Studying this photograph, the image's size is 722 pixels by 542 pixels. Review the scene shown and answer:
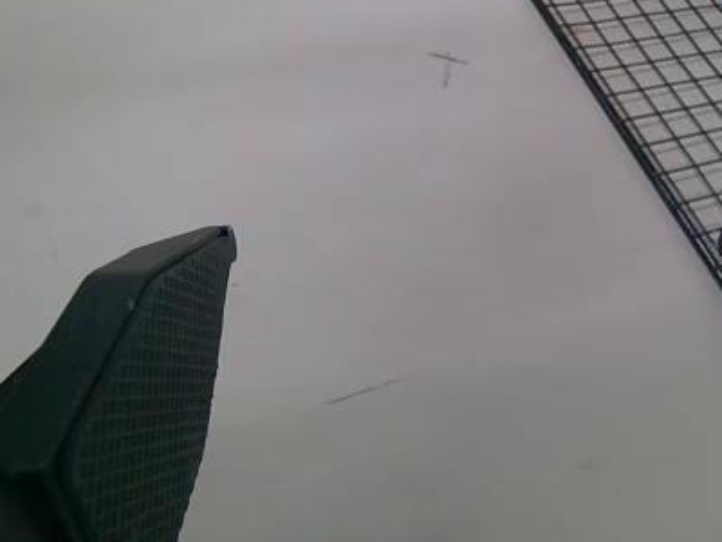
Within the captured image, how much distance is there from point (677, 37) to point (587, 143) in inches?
3.02

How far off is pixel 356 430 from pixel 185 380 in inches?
3.95

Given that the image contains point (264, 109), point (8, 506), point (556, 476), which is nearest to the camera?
point (8, 506)

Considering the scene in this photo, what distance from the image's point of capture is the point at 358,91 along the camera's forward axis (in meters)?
0.239

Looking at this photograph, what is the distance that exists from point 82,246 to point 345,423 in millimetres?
89

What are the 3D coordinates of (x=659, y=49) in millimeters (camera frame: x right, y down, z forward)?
(117, -86, 265)

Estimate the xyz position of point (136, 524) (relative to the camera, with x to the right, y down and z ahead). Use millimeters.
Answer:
(-21, 24, 71)

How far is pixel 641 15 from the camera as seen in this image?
0.896 ft

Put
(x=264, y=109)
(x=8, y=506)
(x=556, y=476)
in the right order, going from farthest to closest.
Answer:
(x=264, y=109)
(x=556, y=476)
(x=8, y=506)

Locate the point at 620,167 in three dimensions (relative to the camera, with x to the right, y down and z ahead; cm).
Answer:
(8.7, -3.5, 23.3)

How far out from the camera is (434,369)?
0.191m

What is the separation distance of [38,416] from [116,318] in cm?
1.2

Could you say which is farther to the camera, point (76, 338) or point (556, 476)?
point (556, 476)

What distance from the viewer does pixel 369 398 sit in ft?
0.605

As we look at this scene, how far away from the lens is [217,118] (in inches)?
8.98

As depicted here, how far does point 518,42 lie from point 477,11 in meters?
0.021

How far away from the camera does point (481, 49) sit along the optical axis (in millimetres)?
256

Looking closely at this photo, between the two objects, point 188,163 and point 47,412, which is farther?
point 188,163

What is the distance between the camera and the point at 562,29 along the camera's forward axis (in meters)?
0.264

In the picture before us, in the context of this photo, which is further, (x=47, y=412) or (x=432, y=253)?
(x=432, y=253)

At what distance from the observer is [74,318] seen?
0.072 m

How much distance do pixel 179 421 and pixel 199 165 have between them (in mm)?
148

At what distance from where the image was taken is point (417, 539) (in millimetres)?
165
